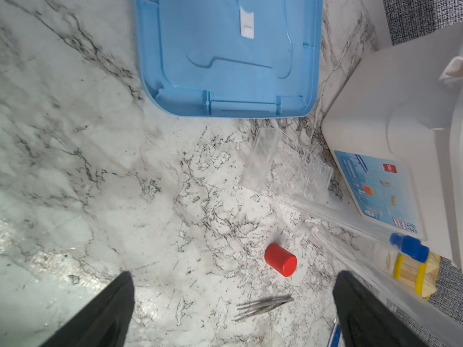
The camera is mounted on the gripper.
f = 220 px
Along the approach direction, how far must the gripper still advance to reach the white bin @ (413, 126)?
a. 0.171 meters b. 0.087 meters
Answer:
a.
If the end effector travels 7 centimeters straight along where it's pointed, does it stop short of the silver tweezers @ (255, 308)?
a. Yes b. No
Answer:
a.
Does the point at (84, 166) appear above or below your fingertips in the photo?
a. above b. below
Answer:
a.
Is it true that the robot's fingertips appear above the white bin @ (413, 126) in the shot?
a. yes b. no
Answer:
b.
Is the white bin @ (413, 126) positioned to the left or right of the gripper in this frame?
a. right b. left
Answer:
a.
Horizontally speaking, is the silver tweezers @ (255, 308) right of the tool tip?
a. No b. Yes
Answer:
b.
